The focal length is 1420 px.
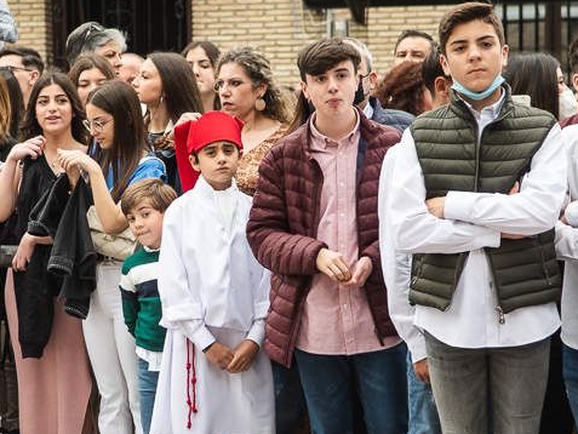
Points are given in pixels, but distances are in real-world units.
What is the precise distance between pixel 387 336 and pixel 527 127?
1.03m

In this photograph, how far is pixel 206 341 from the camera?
19.6 feet

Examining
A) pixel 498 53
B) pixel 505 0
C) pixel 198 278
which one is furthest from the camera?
pixel 505 0

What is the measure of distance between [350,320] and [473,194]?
901mm

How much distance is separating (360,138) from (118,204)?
150 cm

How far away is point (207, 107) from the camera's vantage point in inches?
319

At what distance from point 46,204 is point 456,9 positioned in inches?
100

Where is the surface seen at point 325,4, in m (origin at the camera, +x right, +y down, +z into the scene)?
(0.37, -2.19, 14.76)

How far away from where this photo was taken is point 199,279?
6092mm

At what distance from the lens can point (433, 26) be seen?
16.4 meters

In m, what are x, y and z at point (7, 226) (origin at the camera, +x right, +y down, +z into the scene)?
(-1.46, 0.05, 7.32)

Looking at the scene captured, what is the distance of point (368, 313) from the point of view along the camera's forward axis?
564 centimetres

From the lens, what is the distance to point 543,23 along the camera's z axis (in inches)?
662

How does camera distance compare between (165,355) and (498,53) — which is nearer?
(498,53)

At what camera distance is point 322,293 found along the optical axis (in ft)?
18.8

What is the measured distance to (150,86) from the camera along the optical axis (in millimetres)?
7411

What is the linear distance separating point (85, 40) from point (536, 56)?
4078 millimetres

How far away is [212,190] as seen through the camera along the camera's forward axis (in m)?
6.19

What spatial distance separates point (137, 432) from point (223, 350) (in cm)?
102

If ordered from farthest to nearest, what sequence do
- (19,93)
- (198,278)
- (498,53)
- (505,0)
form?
(505,0) > (19,93) > (198,278) > (498,53)

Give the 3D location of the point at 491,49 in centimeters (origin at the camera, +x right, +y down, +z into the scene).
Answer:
(72, -60, 515)

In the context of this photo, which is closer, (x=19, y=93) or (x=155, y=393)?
(x=155, y=393)

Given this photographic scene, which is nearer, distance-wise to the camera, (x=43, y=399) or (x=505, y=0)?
(x=43, y=399)
